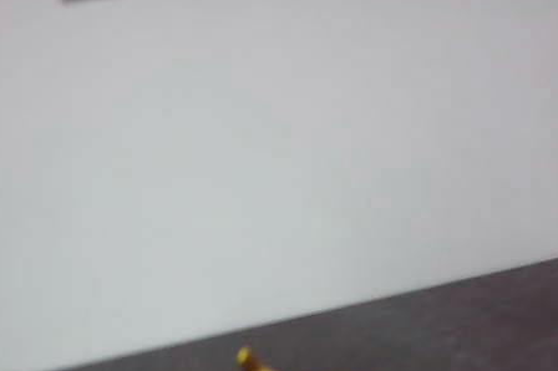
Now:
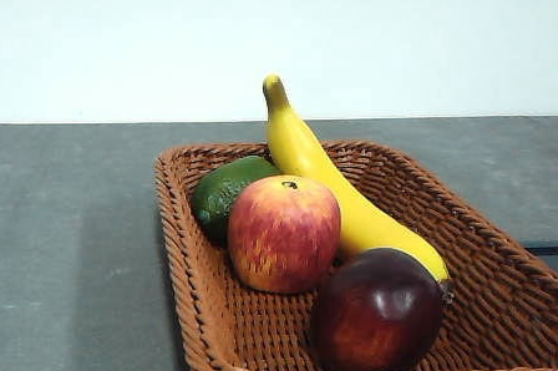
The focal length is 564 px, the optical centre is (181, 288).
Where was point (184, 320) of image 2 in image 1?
out of view
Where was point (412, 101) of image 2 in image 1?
[372, 286]
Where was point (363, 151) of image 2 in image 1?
out of view
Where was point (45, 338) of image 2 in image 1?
out of view
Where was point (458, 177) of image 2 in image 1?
[427, 367]
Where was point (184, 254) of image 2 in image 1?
out of view
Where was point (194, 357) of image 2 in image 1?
out of view
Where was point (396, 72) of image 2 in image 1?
[351, 267]
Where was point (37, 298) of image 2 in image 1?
out of view
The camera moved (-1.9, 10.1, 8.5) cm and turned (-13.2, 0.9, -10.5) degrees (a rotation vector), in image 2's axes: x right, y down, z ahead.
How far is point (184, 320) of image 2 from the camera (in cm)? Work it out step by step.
Match in image 1: out of view, so can't triangulate
Depth by eye ≈ 25.4 cm
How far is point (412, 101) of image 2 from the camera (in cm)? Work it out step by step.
Match in image 1: (372, 286)
Lens distortion: small
Corrected for the turn = (372, 286) rotated by (13.2, -0.9, 10.5) degrees = (375, 190)
Parallax in y = 190 − 101 = 89 px
Pixels from centre = 190 − 288 = -98 px
Depth = (focal length × move down − pixels from centre × move ahead) / parallax = (564 × 10.1 − (-98) × 8.5) / 89 = (5696.4 − (-833)) / 89 = 6529.4 / 89 = 73.4 cm
